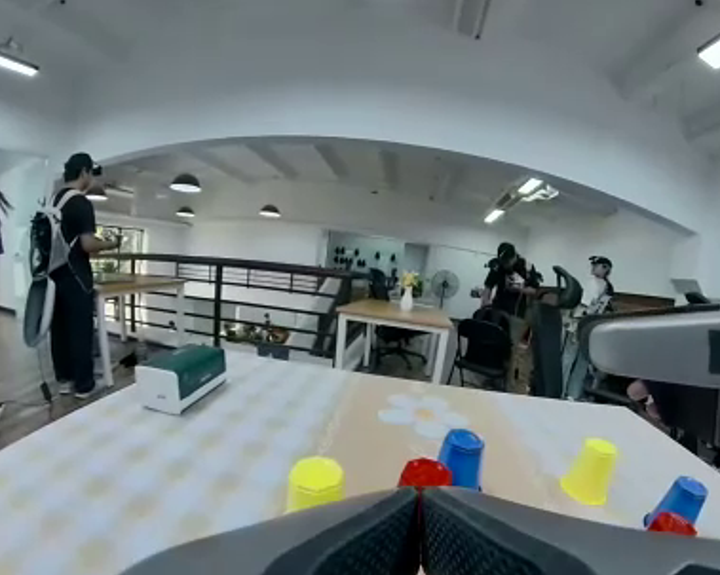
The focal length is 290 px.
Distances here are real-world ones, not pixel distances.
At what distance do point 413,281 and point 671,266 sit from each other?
3.04 m

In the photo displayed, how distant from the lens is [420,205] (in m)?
4.58

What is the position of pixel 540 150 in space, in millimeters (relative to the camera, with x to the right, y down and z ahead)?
(1438, -1221, 2083)

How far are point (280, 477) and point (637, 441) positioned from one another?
2.277 feet

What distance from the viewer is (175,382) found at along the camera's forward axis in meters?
0.40

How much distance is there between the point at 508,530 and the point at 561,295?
1.09 meters

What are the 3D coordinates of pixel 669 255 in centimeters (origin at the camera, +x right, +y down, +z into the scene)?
(344.4, -58.6, 219.9)

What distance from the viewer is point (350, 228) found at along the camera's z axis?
476.2 cm

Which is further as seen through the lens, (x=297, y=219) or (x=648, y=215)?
(x=297, y=219)

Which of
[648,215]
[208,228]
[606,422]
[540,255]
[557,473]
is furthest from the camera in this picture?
[208,228]

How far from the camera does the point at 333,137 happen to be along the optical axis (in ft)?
7.93

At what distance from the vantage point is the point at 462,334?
85.20 inches

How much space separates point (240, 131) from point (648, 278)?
4.71 m

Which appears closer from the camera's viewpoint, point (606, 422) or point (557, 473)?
point (557, 473)

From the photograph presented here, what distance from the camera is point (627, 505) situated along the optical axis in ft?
0.69

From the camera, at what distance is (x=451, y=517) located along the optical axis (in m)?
0.07

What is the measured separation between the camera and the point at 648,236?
101.59 inches

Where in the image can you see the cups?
[426,473]
